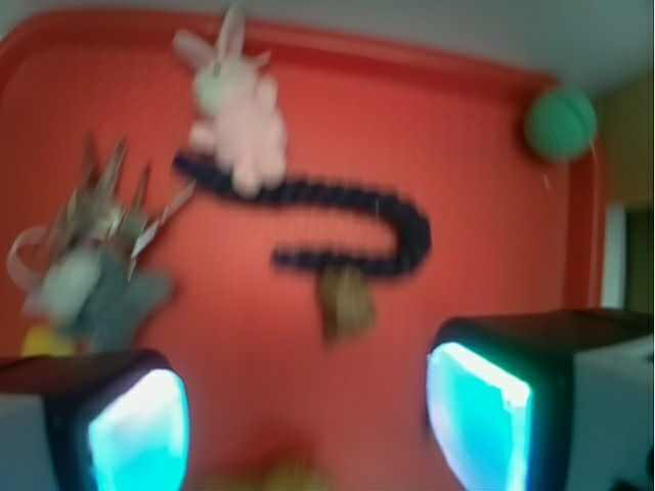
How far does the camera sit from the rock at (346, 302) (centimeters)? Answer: 16.6 cm.
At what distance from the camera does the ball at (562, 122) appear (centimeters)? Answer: 18.1 cm.
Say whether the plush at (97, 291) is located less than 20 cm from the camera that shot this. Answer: Yes.
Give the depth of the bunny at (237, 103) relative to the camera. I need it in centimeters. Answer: 16.9 cm.
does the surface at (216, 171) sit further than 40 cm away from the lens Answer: No.
